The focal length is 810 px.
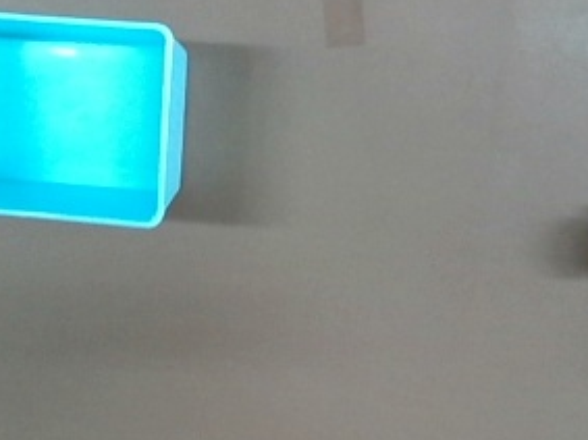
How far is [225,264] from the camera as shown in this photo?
0.504 m

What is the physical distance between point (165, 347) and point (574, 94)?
296 millimetres

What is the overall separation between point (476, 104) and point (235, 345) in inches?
8.29

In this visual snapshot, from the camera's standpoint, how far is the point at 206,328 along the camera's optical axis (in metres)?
0.512

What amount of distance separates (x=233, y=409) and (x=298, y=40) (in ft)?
0.773

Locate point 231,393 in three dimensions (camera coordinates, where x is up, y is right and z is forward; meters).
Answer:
(-0.110, -0.039, 0.518)

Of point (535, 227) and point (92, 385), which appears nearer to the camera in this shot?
point (535, 227)

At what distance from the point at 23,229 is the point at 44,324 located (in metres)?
0.063

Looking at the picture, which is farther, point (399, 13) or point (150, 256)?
point (150, 256)

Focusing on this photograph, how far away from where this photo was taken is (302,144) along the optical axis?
488 millimetres

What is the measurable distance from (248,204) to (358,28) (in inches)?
4.95

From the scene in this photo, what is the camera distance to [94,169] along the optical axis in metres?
0.500

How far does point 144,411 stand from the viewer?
0.524 m

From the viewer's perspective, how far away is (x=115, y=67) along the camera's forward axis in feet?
1.602

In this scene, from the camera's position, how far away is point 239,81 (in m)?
0.485

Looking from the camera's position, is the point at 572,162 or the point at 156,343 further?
the point at 156,343

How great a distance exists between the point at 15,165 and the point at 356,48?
0.223m

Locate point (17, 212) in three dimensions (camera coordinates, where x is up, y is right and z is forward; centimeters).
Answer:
(0.4, -14.9, 43.8)

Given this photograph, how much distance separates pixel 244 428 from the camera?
1.709 feet

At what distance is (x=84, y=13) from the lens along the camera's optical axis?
486 millimetres

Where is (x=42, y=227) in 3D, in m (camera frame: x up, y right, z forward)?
(-0.004, -0.158, 0.509)
